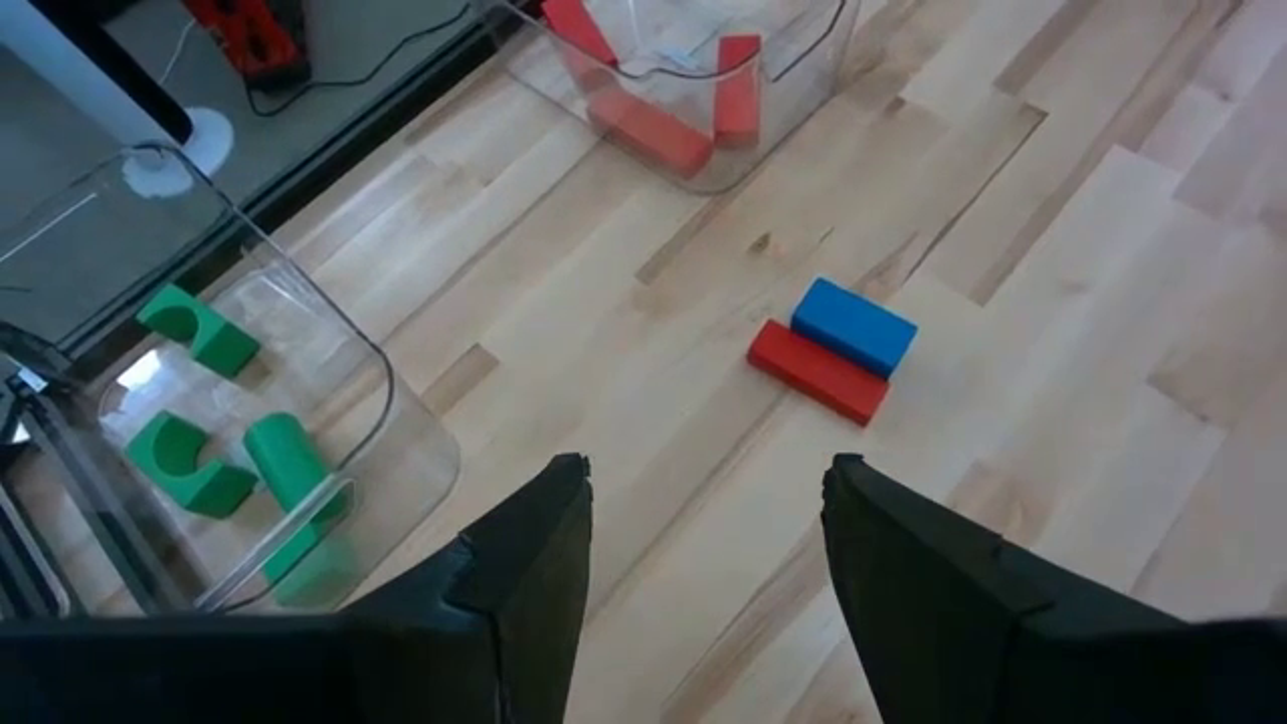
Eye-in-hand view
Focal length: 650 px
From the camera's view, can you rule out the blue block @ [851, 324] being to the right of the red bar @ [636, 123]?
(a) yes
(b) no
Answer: b
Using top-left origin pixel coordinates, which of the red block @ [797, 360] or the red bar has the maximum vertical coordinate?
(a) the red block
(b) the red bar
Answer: a
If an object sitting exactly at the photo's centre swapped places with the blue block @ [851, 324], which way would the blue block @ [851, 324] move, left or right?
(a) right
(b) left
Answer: b
